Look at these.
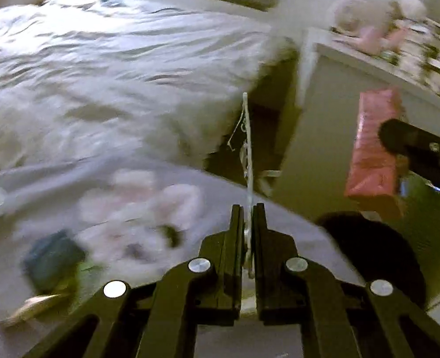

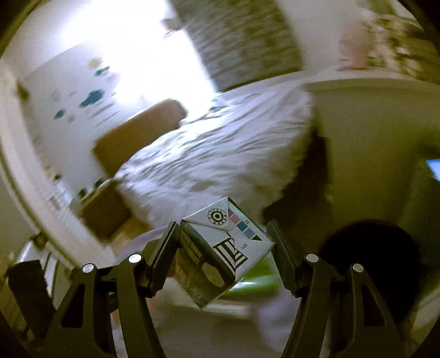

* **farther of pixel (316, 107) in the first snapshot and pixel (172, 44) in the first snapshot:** pixel (172, 44) in the first snapshot
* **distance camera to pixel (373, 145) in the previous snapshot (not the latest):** 14.7 cm
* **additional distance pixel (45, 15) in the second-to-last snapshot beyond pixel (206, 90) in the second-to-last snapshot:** 58.4 cm
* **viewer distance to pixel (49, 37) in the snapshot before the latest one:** 119.9 cm
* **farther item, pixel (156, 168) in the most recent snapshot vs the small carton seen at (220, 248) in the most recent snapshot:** pixel (156, 168) in the most recent snapshot
